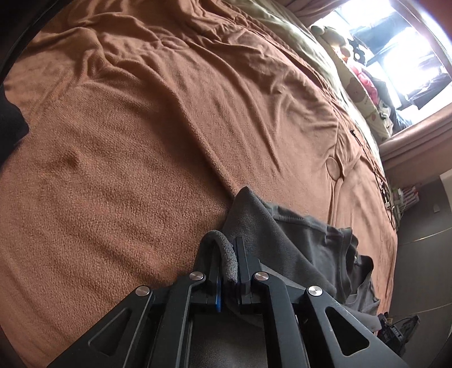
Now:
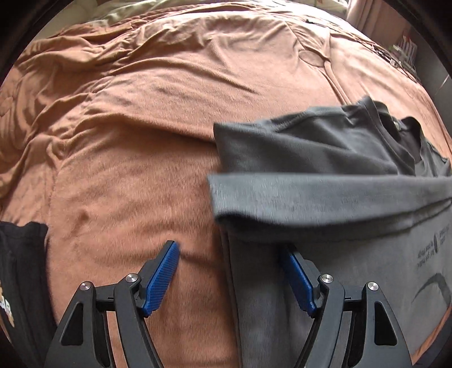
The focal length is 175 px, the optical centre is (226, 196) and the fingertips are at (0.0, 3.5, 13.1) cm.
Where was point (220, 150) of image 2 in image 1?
[233, 210]
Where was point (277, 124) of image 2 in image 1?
[279, 214]
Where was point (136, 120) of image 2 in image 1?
[183, 114]
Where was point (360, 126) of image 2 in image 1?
[329, 248]
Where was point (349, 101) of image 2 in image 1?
[334, 222]
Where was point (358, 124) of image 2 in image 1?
[328, 245]
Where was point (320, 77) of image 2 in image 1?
[328, 189]
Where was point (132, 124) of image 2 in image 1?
[177, 114]
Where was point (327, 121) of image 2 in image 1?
[312, 233]
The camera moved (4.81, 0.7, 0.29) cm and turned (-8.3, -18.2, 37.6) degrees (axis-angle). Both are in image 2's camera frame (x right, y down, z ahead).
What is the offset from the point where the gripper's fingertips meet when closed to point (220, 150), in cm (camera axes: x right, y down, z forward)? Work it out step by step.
In image 1: (233, 210)
Lens distortion: small
Without the rotation = (233, 210) rotated by (8.3, 18.2, -37.6) degrees = (287, 160)
Parallax in x = 287 - 220 = 67 px
Pixels from centre = 287 - 226 = 61 px
Depth = (focal length × move right - pixels from centre × move ahead) / parallax = (175 × 4.81 - 61 × 0.29) / 67 = (841.75 - 17.69) / 67 = 824.06 / 67 = 12.3 cm
Right of the camera = (x - centre x) × depth / focal length = (220 - 226) × 12.3 / 175 = -0.4 cm
Down from the camera = (y - centre y) × depth / focal length = (150 - 196) × 12.3 / 175 = -3.2 cm
From the fingertips = (right, down, depth) - fingertips = (-0.4, -3.2, 12.3) - (0.0, 3.5, 13.1) = (-0.4, -6.7, -0.8) cm
Is that point where the fingertips would close? no
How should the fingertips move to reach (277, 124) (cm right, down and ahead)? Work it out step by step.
In image 1: (279, 214)
Lens distortion: small
Without the rotation = (279, 214) rotated by (8.3, 18.2, -37.6) degrees = (337, 129)
Parallax in x = 337 - 277 = 60 px
Pixels from centre = 337 - 226 = 111 px
Depth = (focal length × move right - pixels from centre × move ahead) / parallax = (175 × 4.81 - 111 × 0.29) / 60 = (841.75 - 32.19) / 60 = 809.56 / 60 = 13.5 cm
Right of the camera ≈ 4.3 cm
Down from the camera ≈ -6.1 cm
From the fingertips = (right, down, depth) - fingertips = (4.3, -6.1, 13.5) - (0.0, 3.5, 13.1) = (4.3, -9.6, 0.4) cm
Is that point where the fingertips would close? no
